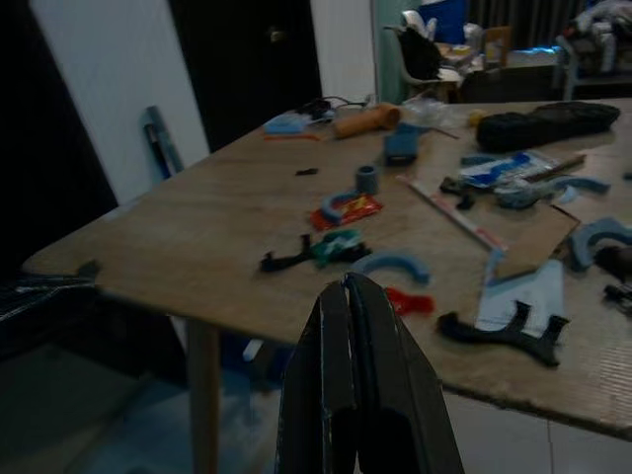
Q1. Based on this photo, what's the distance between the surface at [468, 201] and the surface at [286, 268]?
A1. 23.5 cm

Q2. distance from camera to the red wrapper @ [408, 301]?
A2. 34.7 cm

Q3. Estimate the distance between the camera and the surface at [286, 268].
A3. 42.1 cm

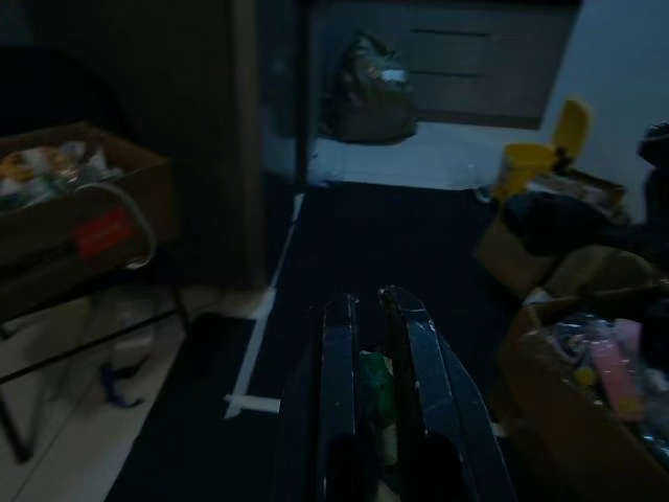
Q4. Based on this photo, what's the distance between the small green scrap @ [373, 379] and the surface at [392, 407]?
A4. 0.7 cm

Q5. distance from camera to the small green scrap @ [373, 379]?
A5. 8.5 cm

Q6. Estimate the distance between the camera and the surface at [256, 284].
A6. 126.0 cm

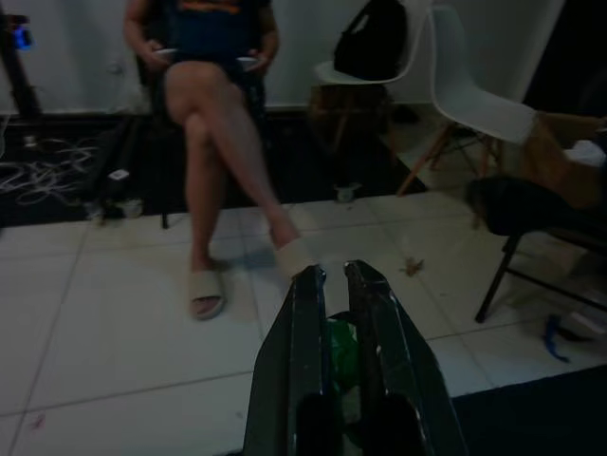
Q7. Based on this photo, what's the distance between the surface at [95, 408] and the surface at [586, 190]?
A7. 114.7 cm

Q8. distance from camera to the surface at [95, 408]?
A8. 83.7 cm

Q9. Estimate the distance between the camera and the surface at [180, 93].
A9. 95.0 cm

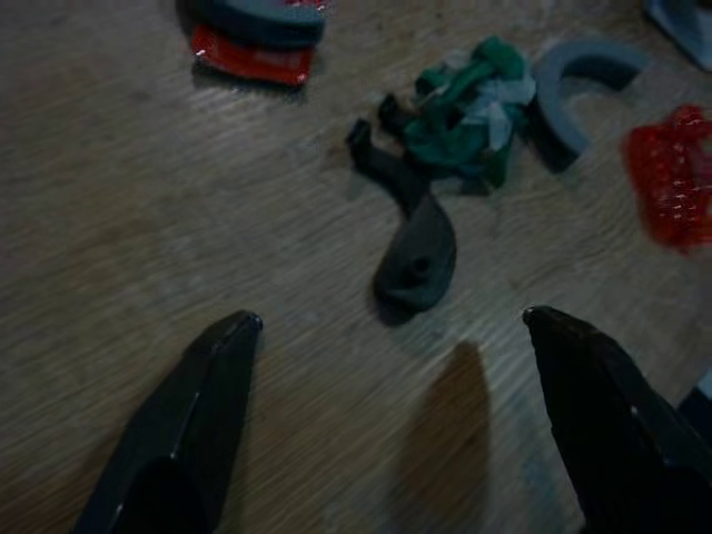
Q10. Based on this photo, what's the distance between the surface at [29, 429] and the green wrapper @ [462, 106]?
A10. 13.9 cm

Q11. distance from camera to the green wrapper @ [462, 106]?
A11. 13.9 cm

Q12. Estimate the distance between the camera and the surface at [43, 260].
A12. 10.8 cm

